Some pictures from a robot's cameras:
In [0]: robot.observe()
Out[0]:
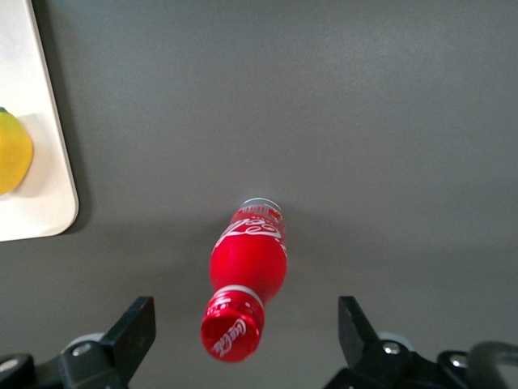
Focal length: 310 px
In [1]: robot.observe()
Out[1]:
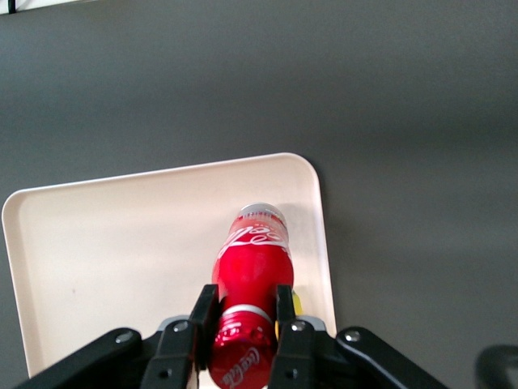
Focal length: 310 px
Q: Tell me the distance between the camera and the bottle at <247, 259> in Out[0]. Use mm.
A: 164mm
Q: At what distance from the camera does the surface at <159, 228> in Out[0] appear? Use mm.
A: 309mm
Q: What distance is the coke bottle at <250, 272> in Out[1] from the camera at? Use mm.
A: 146mm
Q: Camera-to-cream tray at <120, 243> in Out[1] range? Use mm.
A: 352mm
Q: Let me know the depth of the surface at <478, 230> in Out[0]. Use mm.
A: 302mm
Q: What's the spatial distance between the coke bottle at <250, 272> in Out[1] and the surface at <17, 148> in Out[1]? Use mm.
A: 364mm
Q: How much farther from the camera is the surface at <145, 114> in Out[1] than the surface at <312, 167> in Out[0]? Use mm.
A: 45mm
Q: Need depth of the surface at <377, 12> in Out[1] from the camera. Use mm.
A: 309mm
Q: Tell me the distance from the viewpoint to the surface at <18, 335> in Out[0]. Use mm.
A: 333mm
